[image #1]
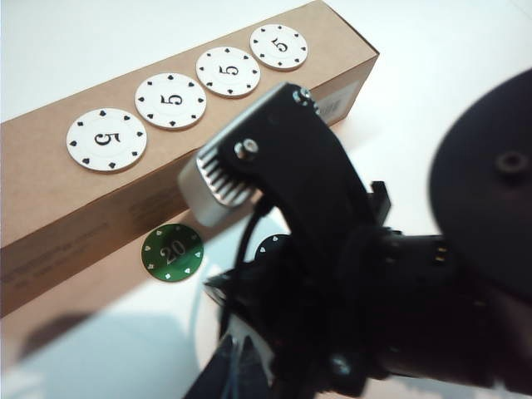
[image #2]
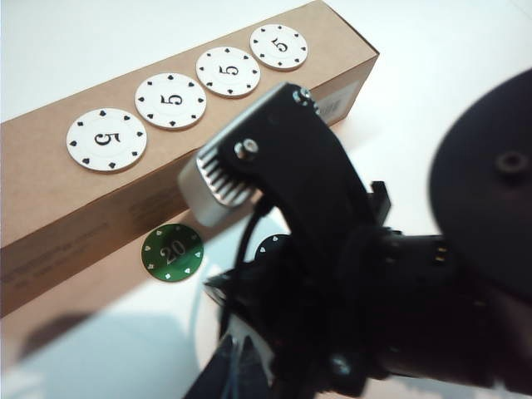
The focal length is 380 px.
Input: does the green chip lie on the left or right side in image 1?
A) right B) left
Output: B
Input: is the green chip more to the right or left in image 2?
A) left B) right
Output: A
